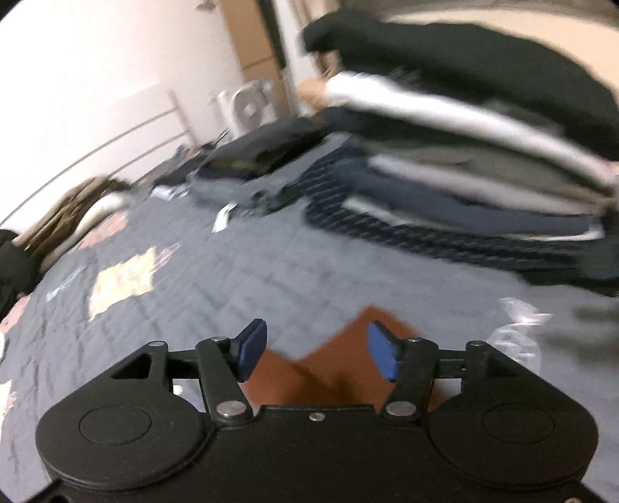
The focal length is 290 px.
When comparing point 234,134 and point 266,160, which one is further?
point 234,134

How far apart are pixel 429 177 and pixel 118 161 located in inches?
59.07

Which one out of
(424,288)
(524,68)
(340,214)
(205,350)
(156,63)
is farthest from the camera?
(156,63)

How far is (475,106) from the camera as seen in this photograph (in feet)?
0.632

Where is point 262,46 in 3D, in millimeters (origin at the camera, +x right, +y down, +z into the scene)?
(-325, -1222, 1360)

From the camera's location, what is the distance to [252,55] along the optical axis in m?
1.432

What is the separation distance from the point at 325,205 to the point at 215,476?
0.367 metres

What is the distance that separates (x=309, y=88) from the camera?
111.3 cm

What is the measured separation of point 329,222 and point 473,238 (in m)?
0.195

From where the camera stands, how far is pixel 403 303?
294mm

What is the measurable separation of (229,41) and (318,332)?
1966mm

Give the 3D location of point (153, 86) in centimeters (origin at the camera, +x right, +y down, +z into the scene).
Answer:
(-91.0, -93.7, 122.1)

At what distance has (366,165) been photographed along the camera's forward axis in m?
0.324

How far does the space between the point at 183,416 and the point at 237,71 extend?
2.026 m

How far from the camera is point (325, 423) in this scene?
0.056 m

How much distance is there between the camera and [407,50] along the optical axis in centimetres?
19.7

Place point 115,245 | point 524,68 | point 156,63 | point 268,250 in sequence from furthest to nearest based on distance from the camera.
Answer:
point 156,63 → point 115,245 → point 268,250 → point 524,68

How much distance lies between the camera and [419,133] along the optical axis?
252 millimetres

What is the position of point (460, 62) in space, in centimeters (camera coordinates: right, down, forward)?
(11.6, -15.6, 17.6)

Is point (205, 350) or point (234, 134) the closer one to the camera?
point (205, 350)

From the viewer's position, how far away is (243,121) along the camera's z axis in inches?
56.45

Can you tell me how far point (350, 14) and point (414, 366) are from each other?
1.078 feet
